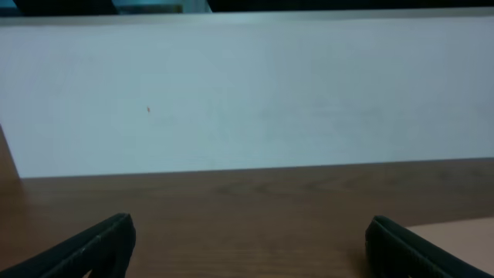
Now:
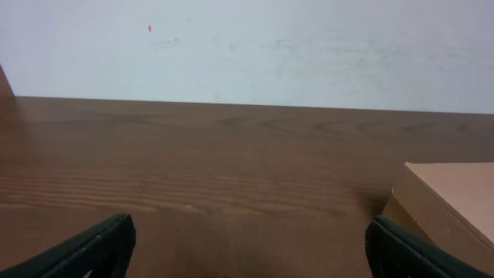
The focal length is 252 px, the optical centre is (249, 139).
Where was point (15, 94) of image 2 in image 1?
[21, 176]
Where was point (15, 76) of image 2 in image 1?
[22, 158]
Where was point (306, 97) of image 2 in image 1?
[295, 158]
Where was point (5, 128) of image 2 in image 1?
[9, 213]
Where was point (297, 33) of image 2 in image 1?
[280, 104]
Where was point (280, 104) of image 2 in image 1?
[272, 166]
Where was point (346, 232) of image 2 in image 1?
out of view
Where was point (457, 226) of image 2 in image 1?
out of view
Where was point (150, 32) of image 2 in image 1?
[148, 112]
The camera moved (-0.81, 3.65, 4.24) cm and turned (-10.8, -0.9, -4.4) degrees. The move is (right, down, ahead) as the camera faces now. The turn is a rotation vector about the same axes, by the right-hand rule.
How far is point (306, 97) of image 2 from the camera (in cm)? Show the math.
Match in image 1: (295, 158)
Lens distortion: small
With the camera's turn undone = (295, 158) rotated by (10.8, 0.9, 4.4) degrees = (299, 114)
Shift in y = 114 − 97 = 17 px
Pixels from centre = 114 − 139 = -25 px
Depth = (focal length × move down − pixels from centre × move ahead) / shift = (252 × 3.65 − (-25) × 4.24) / 17 = (919.8 − (-106)) / 17 = 1025.8 / 17 = 60.3 cm
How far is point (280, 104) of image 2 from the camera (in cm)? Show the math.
Match in image 1: (272, 166)
Lens distortion: small
With the camera's turn undone = (272, 166) rotated by (10.8, 0.9, 4.4) degrees = (276, 120)
Shift in y = 120 − 104 = 16 px
Pixels from centre = 120 − 139 = -19 px
Depth = (focal length × move down − pixels from centre × move ahead) / shift = (252 × 3.65 − (-19) × 4.24) / 16 = (919.8 − (-80.56)) / 16 = 1000.36 / 16 = 62.5 cm
